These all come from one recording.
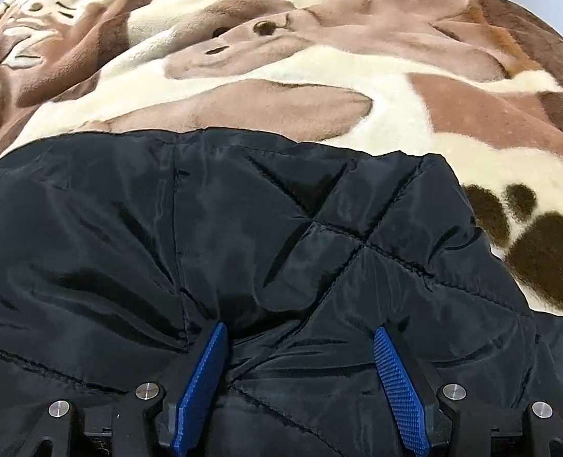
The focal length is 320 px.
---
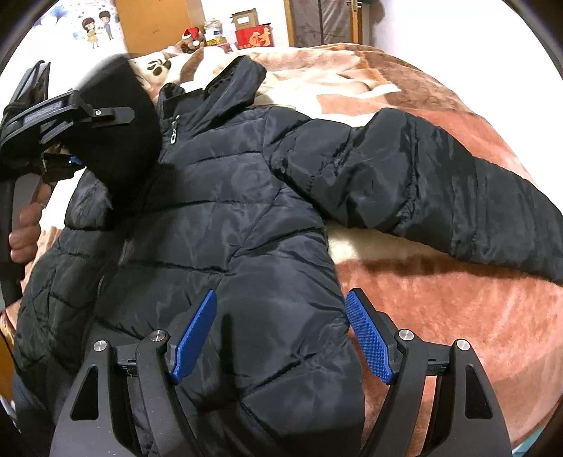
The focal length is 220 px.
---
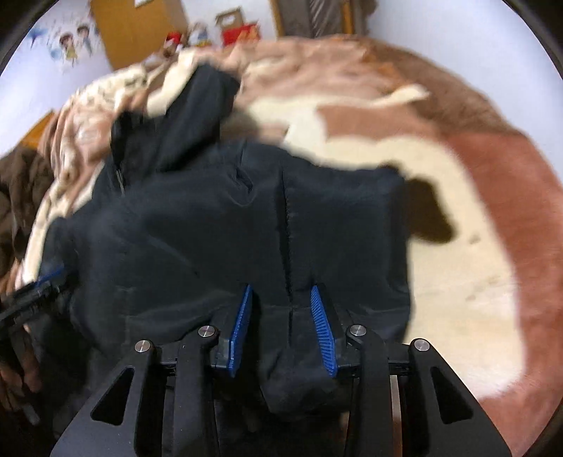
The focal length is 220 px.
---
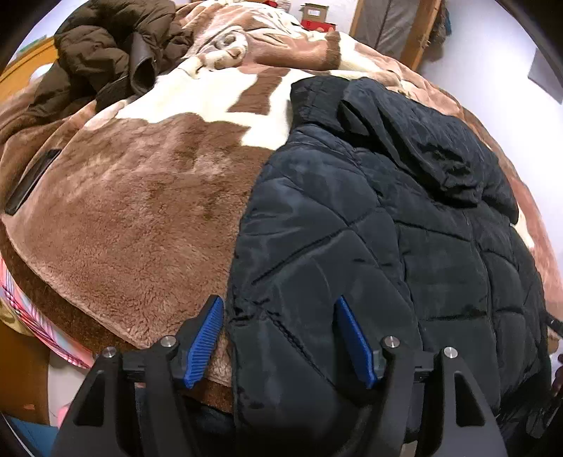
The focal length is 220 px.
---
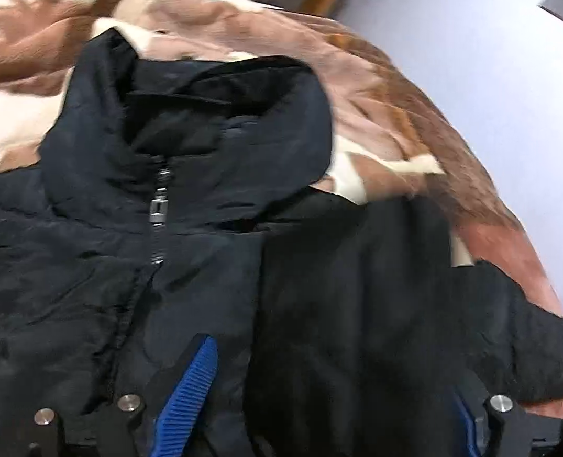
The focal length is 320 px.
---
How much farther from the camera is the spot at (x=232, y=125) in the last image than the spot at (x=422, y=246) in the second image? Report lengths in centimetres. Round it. 12 centimeters
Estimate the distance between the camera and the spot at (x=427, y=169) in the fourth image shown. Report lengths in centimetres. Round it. 21 centimeters
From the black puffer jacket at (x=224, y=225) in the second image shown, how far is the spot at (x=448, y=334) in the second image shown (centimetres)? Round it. 23 centimeters
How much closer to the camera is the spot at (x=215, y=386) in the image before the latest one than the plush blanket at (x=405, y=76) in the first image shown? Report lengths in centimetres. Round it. 17 centimeters
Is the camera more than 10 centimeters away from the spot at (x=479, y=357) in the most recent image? Yes
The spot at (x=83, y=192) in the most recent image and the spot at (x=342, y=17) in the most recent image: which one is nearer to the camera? The spot at (x=83, y=192) in the most recent image
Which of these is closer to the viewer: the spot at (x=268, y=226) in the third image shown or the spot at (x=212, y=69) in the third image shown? The spot at (x=268, y=226) in the third image shown
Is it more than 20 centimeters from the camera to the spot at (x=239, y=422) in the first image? No
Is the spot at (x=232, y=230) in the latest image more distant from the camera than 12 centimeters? Yes
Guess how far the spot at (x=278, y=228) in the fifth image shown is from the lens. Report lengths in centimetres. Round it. 28 centimeters
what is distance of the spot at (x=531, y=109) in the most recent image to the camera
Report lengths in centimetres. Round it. 94 centimeters
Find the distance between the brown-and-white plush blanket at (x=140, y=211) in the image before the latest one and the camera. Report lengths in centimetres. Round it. 16 centimeters
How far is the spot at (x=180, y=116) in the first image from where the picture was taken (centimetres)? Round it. 27 centimeters
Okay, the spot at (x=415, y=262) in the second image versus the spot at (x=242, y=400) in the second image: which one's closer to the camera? The spot at (x=242, y=400) in the second image
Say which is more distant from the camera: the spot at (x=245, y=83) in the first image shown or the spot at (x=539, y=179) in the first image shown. The spot at (x=245, y=83) in the first image shown
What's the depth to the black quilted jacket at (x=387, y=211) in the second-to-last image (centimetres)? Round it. 16 centimeters
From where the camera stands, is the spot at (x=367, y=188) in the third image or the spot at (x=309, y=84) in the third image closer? The spot at (x=367, y=188) in the third image
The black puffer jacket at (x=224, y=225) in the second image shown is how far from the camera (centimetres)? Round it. 20 centimeters
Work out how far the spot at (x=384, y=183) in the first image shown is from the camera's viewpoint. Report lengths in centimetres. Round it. 14 centimeters
